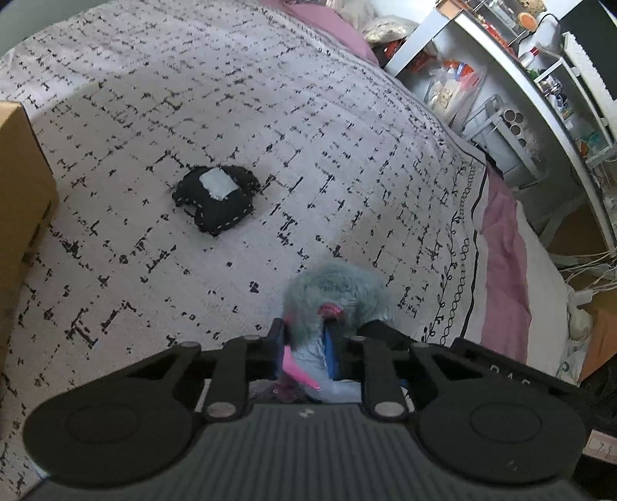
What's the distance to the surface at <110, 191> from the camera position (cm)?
17.0 centimeters from the camera.
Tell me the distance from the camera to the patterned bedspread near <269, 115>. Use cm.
Roughly 26.3 centimeters.
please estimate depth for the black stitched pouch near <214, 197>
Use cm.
The camera is 18.3 centimeters from the black stitched pouch near <214, 197>.
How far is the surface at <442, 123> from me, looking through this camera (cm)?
That's 46.3 centimeters.
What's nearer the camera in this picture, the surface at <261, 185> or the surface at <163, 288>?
Pretty sure it's the surface at <163, 288>.
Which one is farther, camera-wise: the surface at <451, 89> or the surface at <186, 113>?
The surface at <451, 89>, I'd say.
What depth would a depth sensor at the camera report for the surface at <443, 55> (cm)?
68.8 centimeters from the camera.
